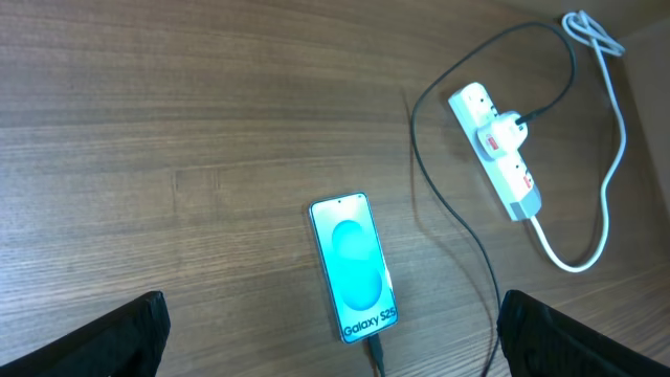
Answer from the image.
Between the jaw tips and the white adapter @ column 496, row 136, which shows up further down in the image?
The jaw tips are further down in the image.

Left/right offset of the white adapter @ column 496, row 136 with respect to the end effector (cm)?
The lateral move that lines the hand up with the white adapter @ column 496, row 136 is 20.9 centimetres to the right.

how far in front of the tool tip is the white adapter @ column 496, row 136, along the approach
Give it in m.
Measured along the approach axis, the fingertips are short of the white adapter @ column 496, row 136 by 0.354 metres.

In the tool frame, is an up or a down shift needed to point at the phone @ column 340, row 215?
In the gripper's frame, pointing straight at the phone @ column 340, row 215 requires the gripper to move down.

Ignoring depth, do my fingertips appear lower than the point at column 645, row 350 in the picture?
No.

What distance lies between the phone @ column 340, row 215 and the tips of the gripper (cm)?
Straight-line range from the fingertips to the phone @ column 340, row 215: 26.5 centimetres.

